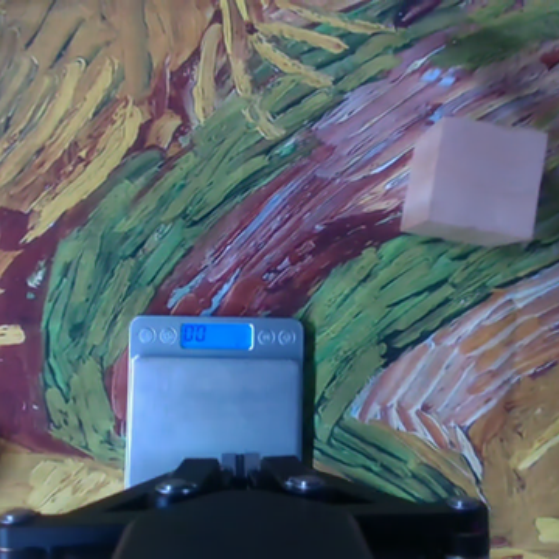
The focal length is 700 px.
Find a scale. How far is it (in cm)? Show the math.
Position in the image: (215, 367)
Opposite edges: (128, 401), (302, 404)
Span in pixels = √((302 − 128)² + (404 − 401)²) = 174 px
Physical span ≈ 10.4 cm
Distance from the camera = focal length × physical span / span in pixels = 700 × 10.4 / 174 = 41.8 cm
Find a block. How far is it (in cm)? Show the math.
Position in the image: (471, 202)
Opposite edges: (465, 241), (483, 123)
Span in pixels = √((483 − 465)² + (241 − 123)²) = 119 px
Physical span ≈ 6.7 cm
Distance from the camera = focal length × physical span / span in pixels = 700 × 6.7 / 119 = 39.4 cm
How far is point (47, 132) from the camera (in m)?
0.434
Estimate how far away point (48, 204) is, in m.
0.430
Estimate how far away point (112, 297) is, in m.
0.432
